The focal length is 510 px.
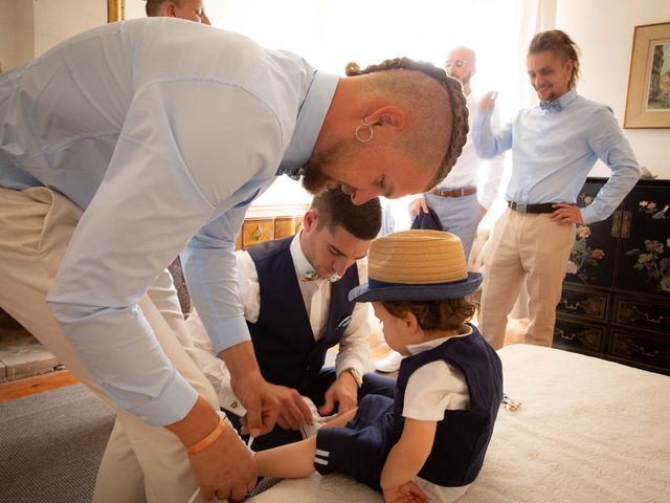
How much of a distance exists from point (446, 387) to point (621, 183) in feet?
7.26

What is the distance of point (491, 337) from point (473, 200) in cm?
87

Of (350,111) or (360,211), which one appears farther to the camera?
(360,211)

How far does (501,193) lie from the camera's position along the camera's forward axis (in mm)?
4391

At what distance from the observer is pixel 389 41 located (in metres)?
4.40

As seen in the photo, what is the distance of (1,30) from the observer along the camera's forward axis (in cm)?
261

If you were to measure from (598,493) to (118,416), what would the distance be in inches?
39.1

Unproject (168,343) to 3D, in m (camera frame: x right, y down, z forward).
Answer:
(-0.33, 0.18, 1.02)

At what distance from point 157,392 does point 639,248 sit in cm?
317

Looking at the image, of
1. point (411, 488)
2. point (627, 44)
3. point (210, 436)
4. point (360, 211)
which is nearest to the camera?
point (210, 436)

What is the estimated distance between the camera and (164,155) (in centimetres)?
68

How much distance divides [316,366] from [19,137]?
1121mm

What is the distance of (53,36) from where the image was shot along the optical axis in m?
2.78

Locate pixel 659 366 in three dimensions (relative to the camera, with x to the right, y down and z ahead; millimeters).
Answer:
(1971, 697, 3109)

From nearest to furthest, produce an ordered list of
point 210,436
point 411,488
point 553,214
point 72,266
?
point 72,266, point 210,436, point 411,488, point 553,214

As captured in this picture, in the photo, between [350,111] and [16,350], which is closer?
[350,111]

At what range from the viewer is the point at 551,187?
2.72m

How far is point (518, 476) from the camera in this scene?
3.71 feet

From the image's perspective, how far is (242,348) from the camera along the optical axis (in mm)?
1235

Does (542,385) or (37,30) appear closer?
(542,385)

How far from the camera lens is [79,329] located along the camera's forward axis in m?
0.70

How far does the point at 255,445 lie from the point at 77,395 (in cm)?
132

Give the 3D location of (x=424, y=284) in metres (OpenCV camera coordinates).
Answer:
(0.19, 0.07, 1.11)
